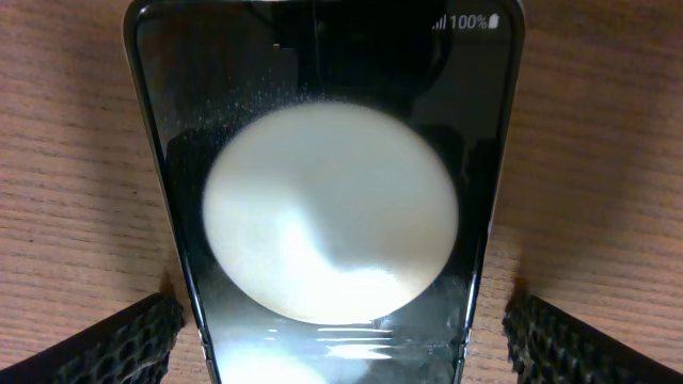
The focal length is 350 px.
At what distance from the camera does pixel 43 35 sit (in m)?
0.07

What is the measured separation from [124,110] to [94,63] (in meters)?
0.01

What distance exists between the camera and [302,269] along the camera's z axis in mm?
78

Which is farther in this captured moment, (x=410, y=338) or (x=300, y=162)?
(x=410, y=338)

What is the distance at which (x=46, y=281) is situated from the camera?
0.09m

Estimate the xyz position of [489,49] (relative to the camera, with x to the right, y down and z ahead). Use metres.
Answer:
(0.026, -0.025, 0.061)

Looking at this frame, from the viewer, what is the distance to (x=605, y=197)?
0.08 m

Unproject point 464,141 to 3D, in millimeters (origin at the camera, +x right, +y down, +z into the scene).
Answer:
(23, -10, 67)

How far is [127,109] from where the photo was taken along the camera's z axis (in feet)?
0.24

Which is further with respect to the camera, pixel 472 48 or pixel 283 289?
pixel 283 289

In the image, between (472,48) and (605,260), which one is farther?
(605,260)

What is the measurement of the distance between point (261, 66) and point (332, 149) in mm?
20

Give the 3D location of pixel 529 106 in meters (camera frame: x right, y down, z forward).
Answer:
(0.039, -0.018, 0.073)

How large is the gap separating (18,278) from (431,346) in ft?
0.37

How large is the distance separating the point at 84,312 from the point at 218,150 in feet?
0.23

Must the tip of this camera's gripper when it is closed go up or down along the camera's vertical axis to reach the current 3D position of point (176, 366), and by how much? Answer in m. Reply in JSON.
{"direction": "down", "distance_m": 0.019}

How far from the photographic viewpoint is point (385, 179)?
69mm

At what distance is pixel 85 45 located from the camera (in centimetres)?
6.9

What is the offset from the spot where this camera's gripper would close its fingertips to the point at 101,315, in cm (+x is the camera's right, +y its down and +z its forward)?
(-6.7, 0.1, 0.1)

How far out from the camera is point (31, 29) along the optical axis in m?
0.07

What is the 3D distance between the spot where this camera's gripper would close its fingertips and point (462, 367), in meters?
0.04

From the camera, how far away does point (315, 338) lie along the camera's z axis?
0.294 ft

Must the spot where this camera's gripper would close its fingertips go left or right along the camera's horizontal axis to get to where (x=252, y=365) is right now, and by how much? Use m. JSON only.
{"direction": "left", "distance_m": 0.024}

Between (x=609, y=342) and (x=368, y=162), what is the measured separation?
0.191ft
